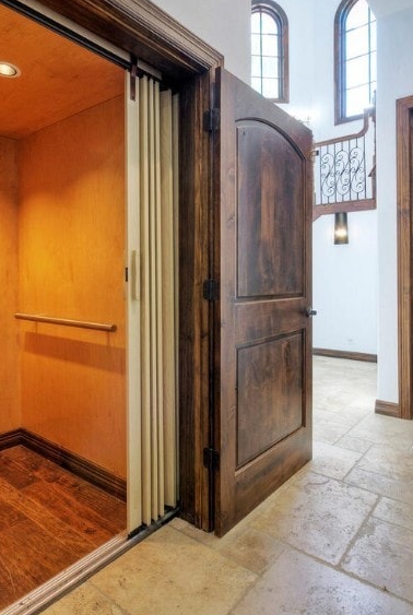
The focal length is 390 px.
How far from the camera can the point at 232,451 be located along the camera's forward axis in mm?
1815

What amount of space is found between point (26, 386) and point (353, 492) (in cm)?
232

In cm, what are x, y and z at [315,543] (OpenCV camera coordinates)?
(48, 103, 173)

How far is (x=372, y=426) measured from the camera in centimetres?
304

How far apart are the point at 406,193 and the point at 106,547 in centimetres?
312

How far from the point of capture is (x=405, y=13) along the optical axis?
9.78 feet

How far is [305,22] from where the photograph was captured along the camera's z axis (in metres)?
6.38

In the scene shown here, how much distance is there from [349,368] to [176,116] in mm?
4157

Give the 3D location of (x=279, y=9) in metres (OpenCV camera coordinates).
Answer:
(1.26, -5.16, 6.48)

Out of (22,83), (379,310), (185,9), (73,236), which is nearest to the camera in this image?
(185,9)

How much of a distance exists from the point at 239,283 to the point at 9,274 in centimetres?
194

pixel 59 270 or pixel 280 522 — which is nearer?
pixel 280 522

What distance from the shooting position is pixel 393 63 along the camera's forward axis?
3074 millimetres

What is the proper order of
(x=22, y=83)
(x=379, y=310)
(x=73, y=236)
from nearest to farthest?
(x=22, y=83), (x=73, y=236), (x=379, y=310)

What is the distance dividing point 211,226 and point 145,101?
0.64 m

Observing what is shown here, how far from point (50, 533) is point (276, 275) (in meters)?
1.69

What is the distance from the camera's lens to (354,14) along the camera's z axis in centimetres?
601

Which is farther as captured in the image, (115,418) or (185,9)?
(115,418)

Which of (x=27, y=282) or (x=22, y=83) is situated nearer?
(x=22, y=83)

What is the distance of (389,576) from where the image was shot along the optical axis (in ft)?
5.05

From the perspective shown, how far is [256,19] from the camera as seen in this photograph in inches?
264

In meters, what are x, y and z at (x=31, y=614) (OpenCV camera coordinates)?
(-0.60, 1.05, 1.41)

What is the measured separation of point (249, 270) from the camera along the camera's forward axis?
1.90 meters
